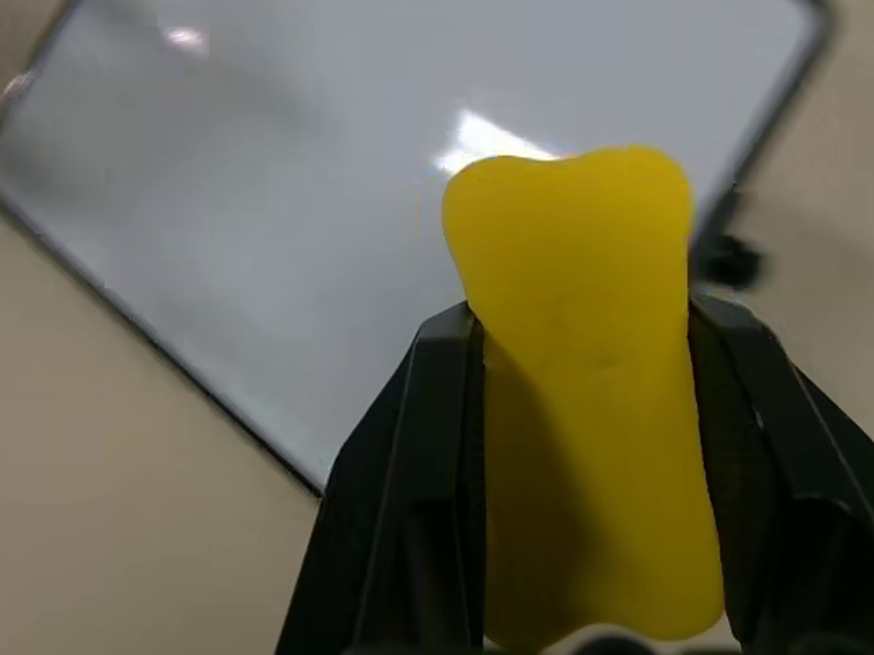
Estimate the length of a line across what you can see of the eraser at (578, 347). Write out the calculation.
Physical span ≈ 6.3 cm
Opposite edges: (564, 159), (600, 623)
Apparent span = √((600 − 564)² + (623 − 159)²) = 465 px
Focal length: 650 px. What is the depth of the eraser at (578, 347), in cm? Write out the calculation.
Depth = focal length × physical span ÷ apparent span = 650 × 6.3 ÷ 465 = 8.8 cm
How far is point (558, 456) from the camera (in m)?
0.086
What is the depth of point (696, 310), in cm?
8.9
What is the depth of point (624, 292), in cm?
8.7
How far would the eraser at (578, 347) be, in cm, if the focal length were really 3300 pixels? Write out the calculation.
Depth = focal length × physical span ÷ apparent span = 3300 × 6.3 ÷ 465 = 44.7 cm
